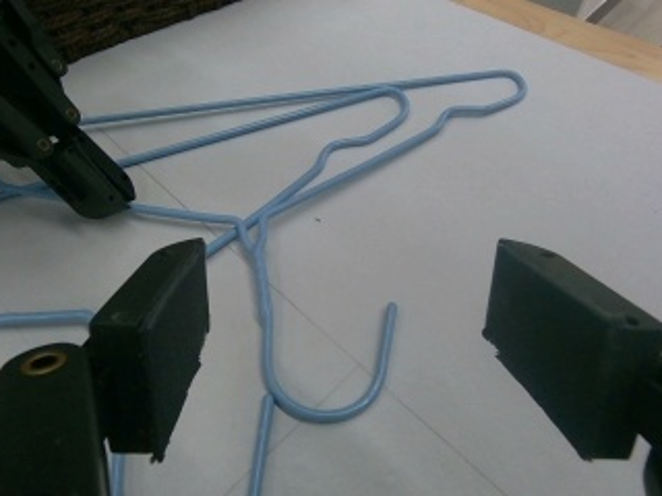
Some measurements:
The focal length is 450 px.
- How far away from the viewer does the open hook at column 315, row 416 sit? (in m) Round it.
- around 0.17 m
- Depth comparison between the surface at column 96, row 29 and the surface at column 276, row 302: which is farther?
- the surface at column 96, row 29
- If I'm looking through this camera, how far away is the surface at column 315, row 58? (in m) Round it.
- around 0.32 m
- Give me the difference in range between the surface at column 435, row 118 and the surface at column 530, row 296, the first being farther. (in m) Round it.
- around 0.19 m
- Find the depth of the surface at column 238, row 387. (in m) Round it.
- around 0.17 m
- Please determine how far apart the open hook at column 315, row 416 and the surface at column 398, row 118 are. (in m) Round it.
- around 0.19 m
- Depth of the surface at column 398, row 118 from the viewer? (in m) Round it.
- around 0.28 m
